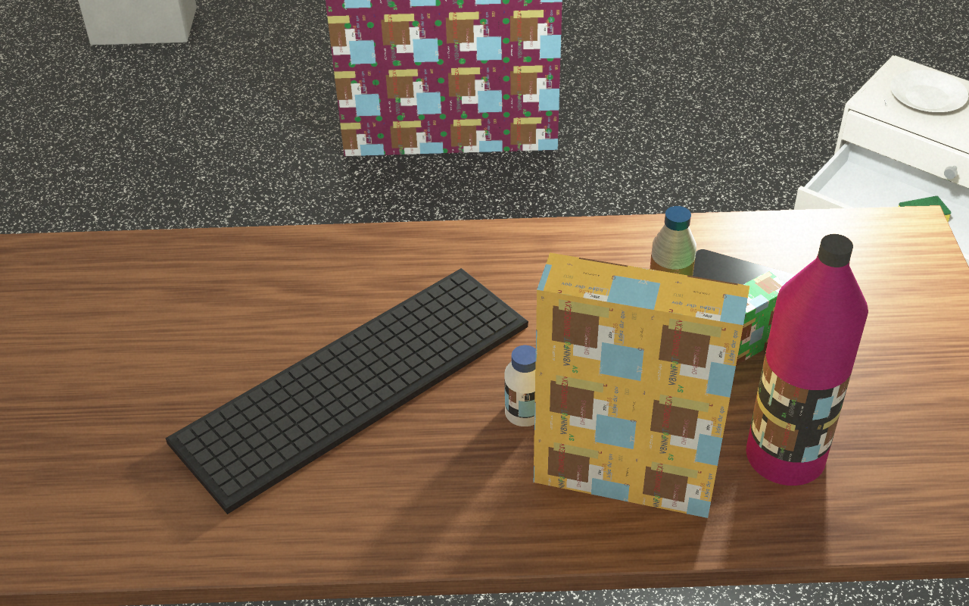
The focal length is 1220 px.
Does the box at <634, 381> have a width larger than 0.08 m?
Yes.
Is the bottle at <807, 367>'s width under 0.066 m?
No.
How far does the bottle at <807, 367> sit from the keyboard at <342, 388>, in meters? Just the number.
0.53
